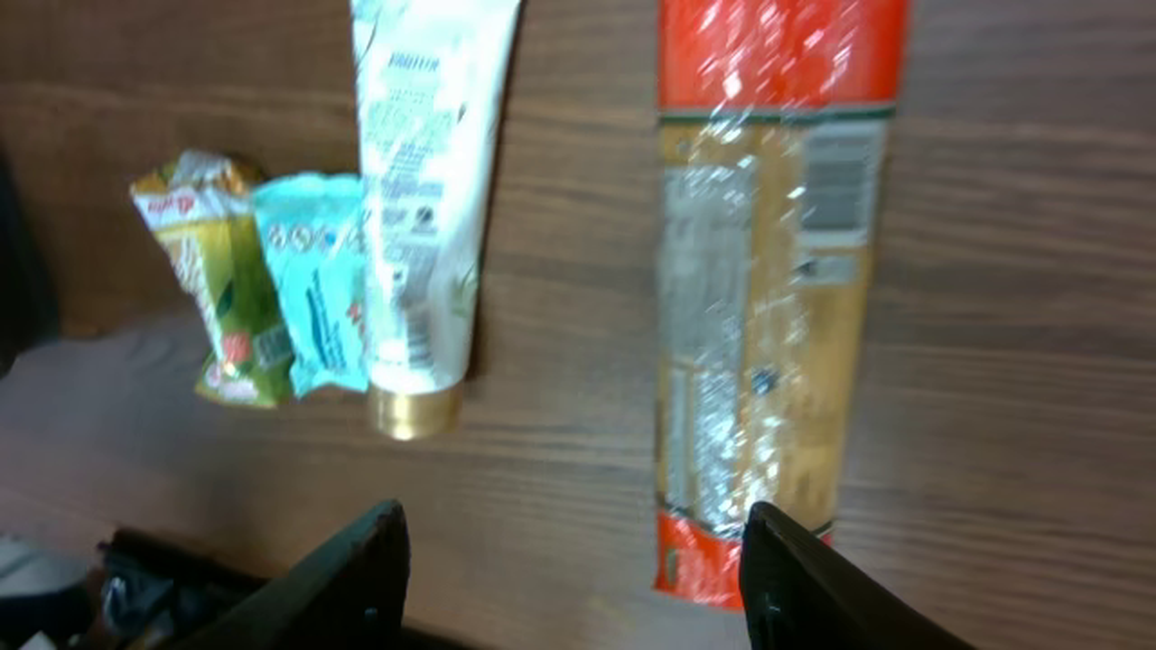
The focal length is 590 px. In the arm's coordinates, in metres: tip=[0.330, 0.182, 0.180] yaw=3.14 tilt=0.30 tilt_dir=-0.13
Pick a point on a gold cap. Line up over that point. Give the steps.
Gold cap: pixel (407, 416)
Spot straight below the gripper: (691, 265)
Error right in the image ~ -0.128 m
Error up in the image ~ -0.083 m
Image right, in the arm's axes = (cos(yaw), sin(yaw)) = (cos(3.14), sin(3.14)) = (-1.000, 0.002)
Image up, in the arm's axes = (-sin(yaw), cos(yaw)) = (-0.002, -1.000)
Move = error right * image right + error up * image up = -0.128 * (-1.000, 0.002) + (-0.083) * (-0.002, -1.000) = (0.128, 0.083) m
Goal = tip + move = (0.330, 0.182) + (0.128, 0.083) = (0.458, 0.265) m
Length of the move = sqrt(0.128**2 + 0.083**2) = 0.153 m
Lined up before the move (within 0.02 m)? 0.153 >= 0.02, so no
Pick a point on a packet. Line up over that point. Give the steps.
Packet: pixel (190, 197)
Spot straight below the gripper: (691, 265)
Error right in the image ~ -0.250 m
Error up in the image ~ 0.015 m
Image right, in the arm's axes = (cos(yaw), sin(yaw)) = (cos(3.14), sin(3.14)) = (-1.000, 0.002)
Image up, in the arm's axes = (-sin(yaw), cos(yaw)) = (-0.002, -1.000)
Move = error right * image right + error up * image up = -0.250 * (-1.000, 0.002) + 0.015 * (-0.002, -1.000) = (0.250, -0.015) m
Goal = tip + move = (0.330, 0.182) + (0.250, -0.015) = (0.580, 0.167) m
Length of the move = sqrt(0.250**2 + (-0.015)**2) = 0.250 m
Lined up before the move (within 0.02 m)? 0.250 >= 0.02, so no
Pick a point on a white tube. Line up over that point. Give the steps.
White tube: pixel (430, 46)
Spot straight below the gripper: (691, 265)
Error right in the image ~ -0.114 m
Error up in the image ~ 0.083 m
Image right, in the arm's axes = (cos(yaw), sin(yaw)) = (cos(3.14), sin(3.14)) = (-1.000, 0.002)
Image up, in the arm's axes = (-sin(yaw), cos(yaw)) = (-0.002, -1.000)
Move = error right * image right + error up * image up = -0.114 * (-1.000, 0.002) + 0.083 * (-0.002, -1.000) = (0.114, -0.083) m
Goal = tip + move = (0.330, 0.182) + (0.114, -0.083) = (0.444, 0.099) m
Length of the move = sqrt(0.114**2 + (-0.083)**2) = 0.141 m
Lined up before the move (within 0.02 m)? 0.141 >= 0.02, so no
